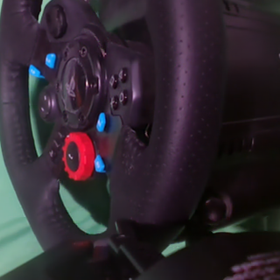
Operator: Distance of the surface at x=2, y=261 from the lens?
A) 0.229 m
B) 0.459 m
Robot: B) 0.459 m
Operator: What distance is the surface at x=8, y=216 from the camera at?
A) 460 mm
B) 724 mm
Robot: A) 460 mm
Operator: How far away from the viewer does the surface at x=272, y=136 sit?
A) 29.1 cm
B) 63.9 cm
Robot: A) 29.1 cm
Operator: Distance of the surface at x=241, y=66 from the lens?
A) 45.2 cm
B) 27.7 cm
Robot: B) 27.7 cm
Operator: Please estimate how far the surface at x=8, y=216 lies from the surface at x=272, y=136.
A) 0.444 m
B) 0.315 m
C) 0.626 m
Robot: B) 0.315 m
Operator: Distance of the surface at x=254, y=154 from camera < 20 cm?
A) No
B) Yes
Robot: A) No
